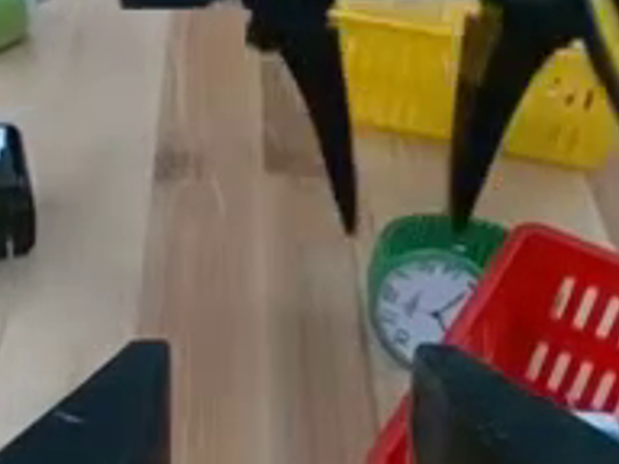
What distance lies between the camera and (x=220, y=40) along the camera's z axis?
1.605 ft

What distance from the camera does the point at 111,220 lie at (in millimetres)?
385

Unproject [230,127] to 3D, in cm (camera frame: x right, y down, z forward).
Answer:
(-3.5, -4.4, 43.9)

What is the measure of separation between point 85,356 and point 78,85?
0.517 feet

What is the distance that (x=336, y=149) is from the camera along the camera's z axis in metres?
0.34

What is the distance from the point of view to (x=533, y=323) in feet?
1.07

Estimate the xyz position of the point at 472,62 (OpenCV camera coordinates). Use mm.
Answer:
(50, -54, 339)

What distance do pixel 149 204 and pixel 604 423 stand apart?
0.18 metres

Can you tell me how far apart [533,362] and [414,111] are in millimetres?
138

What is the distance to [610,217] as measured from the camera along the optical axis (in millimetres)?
423

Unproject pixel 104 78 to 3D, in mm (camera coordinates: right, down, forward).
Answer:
(-92, -68, 455)

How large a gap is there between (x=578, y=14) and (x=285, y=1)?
0.09 meters

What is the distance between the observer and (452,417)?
92mm

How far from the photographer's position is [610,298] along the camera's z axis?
318mm

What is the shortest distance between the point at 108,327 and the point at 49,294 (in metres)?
0.03

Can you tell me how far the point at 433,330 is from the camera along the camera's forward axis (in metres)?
0.35

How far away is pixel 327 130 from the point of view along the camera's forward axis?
341 mm
